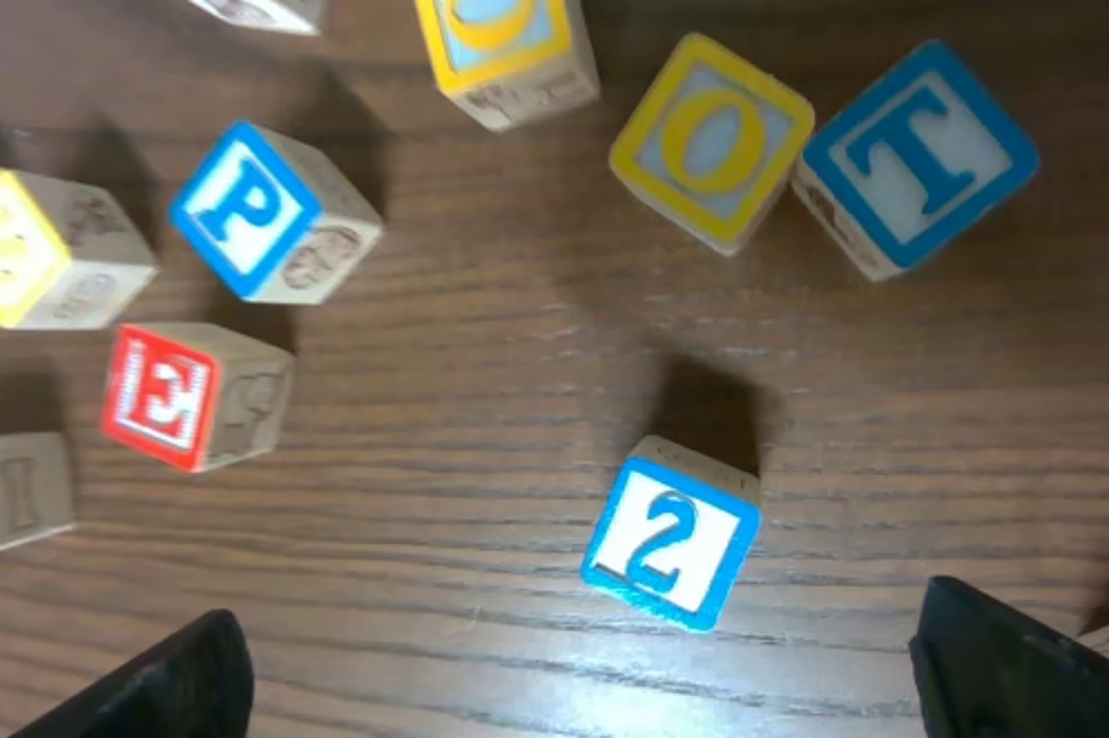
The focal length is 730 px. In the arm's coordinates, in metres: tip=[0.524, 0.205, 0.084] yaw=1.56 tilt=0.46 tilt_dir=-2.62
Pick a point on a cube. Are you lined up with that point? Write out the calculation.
Cube: at (677, 527)
Spot straight below the gripper: (632, 558)
Offset right in the picture ≈ 0.009 m
Offset up in the picture ≈ 0.007 m
Picture right, in the arm's axes = (cos(yaw), sin(yaw)) = (cos(1.56), sin(1.56)) = (0.011, 1.000)
Picture up, in the arm's axes = (-sin(yaw), cos(yaw)) = (-1.000, 0.011)
Move = offset right * picture right + offset up * picture up = 0.009 * (0.011, 1.000) + 0.007 * (-1.000, 0.011) = (-0.007, 0.009) m
Target = tip + move = (0.524, 0.205) + (-0.007, 0.009) = (0.517, 0.214) m
Distance to move = sqrt((-0.007)^2 + 0.009^2) = 0.011 m
Lined up (within 0.02 m)? 0.011 < 0.02, so yes
